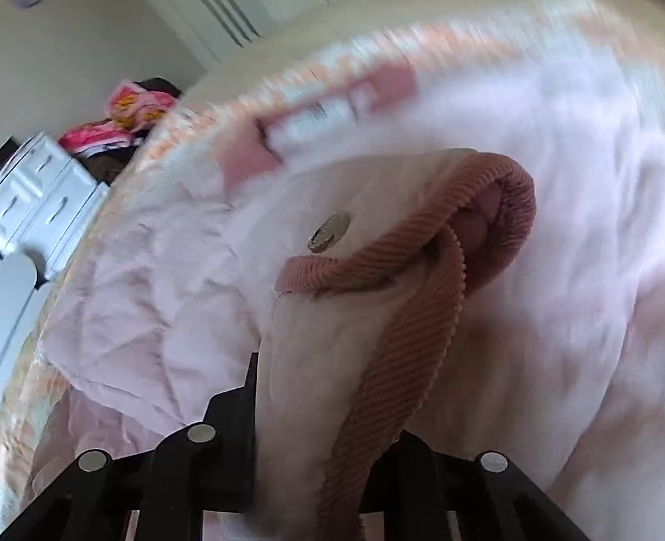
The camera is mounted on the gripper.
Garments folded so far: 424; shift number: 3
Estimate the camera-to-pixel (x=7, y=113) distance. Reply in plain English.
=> 1.158 m from the camera.
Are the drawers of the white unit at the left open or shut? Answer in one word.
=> Shut
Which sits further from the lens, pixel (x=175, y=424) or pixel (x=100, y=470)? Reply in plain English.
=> Pixel (x=175, y=424), by depth.
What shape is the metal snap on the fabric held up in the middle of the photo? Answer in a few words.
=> Round, like a disc
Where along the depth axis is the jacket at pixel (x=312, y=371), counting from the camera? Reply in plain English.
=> It's about 0.075 m away.
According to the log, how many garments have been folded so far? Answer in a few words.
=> 424 garments
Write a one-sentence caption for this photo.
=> A black gripper holds the ribbed-trimmed edge of a pale pink quilted garment lying on a patterned cover.
